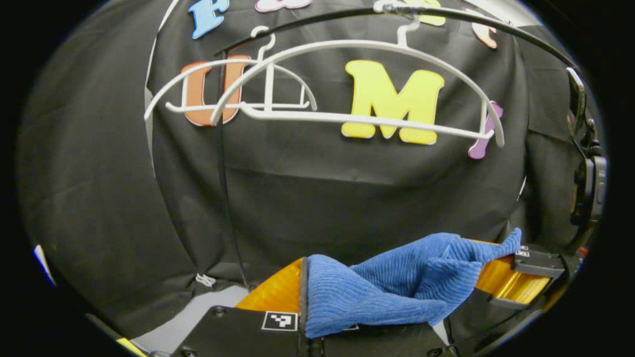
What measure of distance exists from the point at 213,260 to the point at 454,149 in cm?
129.0

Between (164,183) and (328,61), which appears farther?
(164,183)

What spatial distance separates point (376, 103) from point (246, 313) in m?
0.629

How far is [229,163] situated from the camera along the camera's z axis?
0.644 m

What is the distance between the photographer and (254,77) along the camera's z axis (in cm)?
54.8

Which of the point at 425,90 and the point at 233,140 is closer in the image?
the point at 425,90

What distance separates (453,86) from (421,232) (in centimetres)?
68.2

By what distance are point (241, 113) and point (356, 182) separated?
1.509ft

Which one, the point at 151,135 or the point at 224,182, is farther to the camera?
the point at 151,135

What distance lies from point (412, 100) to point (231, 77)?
59.5cm

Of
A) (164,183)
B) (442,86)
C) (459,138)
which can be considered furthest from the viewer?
(164,183)

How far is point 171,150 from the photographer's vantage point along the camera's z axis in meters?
0.636

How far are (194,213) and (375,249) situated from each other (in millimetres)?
830

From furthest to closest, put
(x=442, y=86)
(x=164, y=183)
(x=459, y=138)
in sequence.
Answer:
(x=164, y=183) → (x=459, y=138) → (x=442, y=86)

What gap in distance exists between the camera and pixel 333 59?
1.694 ft

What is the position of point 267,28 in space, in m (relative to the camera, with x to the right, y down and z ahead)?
(-0.083, -0.288, 0.235)

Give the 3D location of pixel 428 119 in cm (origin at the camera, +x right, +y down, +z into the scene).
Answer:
(36.1, -21.3, 54.2)

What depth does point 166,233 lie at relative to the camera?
2.303ft

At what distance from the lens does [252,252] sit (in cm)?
79.4

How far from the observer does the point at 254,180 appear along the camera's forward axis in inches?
25.89

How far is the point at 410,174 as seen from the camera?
627mm

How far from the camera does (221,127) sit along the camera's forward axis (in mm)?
442

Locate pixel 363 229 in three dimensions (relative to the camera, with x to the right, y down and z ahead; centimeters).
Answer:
(17.9, 22.4, 73.0)
